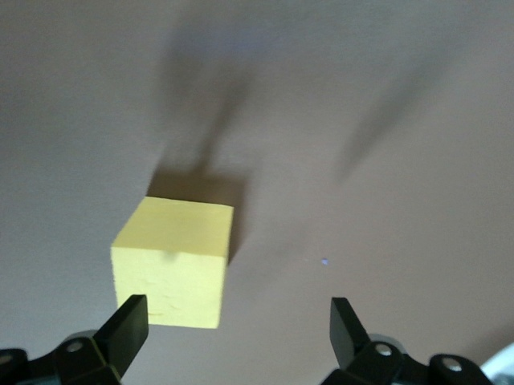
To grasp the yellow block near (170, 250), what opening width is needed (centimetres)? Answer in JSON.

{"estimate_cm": 6.2}

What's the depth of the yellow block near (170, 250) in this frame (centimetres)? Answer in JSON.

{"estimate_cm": 16.9}

